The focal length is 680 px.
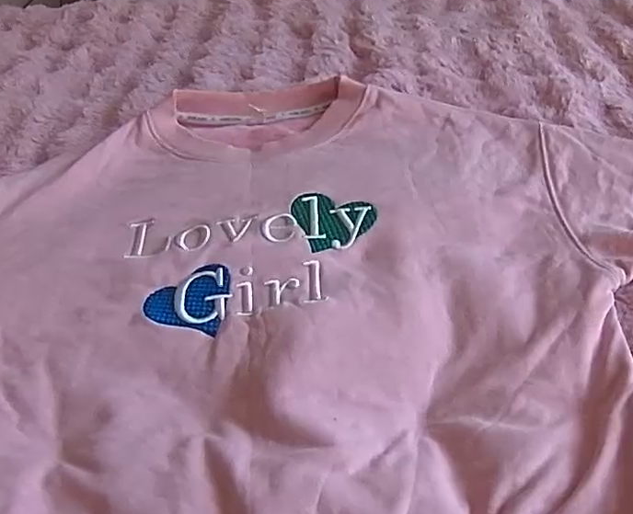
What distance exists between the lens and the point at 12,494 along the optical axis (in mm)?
395

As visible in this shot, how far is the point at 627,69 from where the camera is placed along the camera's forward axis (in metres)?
0.755

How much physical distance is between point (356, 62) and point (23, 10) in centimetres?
57.5

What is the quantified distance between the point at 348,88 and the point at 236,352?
32.2 cm

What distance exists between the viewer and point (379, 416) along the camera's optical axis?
0.419 metres

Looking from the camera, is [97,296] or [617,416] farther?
[97,296]

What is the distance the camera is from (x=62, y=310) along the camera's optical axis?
503 mm

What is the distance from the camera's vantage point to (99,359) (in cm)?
46.9

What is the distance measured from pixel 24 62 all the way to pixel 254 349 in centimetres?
61.3

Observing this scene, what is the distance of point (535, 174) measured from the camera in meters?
0.580

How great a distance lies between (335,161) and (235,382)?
0.790 feet

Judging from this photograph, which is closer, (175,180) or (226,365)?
(226,365)

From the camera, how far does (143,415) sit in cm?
43.3

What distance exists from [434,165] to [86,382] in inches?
13.41

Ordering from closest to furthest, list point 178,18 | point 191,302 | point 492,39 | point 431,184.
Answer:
point 191,302
point 431,184
point 492,39
point 178,18

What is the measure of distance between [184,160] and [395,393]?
324mm

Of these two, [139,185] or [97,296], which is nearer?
[97,296]

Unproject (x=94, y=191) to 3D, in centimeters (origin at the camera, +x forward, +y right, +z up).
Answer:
(60.7, -20.5, 6.5)

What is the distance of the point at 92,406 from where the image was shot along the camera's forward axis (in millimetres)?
443

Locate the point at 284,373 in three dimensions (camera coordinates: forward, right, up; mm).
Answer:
(438, -21, -75)

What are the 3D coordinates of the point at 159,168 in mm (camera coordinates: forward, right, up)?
(627, -147, 85)

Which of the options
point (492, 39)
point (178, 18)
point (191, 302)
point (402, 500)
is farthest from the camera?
point (178, 18)

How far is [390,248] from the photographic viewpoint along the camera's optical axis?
1.685 ft
